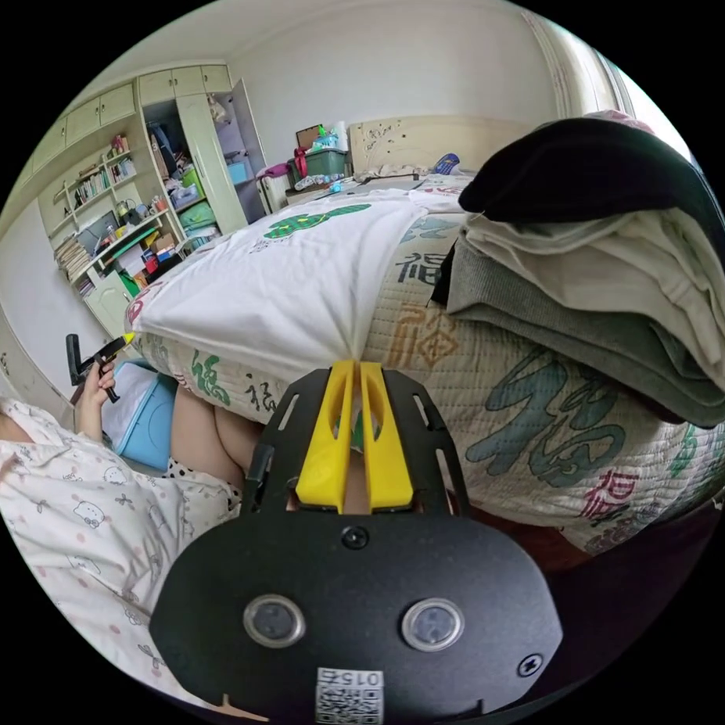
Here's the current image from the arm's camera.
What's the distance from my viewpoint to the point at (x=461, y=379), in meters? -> Estimated at 0.189 meters.
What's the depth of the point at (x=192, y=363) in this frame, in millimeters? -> Looks like 366 millimeters.
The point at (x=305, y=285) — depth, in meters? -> I'd estimate 0.265 meters.
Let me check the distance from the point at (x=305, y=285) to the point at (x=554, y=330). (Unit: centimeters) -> It comes to 26.7 centimeters.
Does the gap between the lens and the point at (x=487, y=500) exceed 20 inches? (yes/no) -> No.
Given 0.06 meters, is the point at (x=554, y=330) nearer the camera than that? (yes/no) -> No.
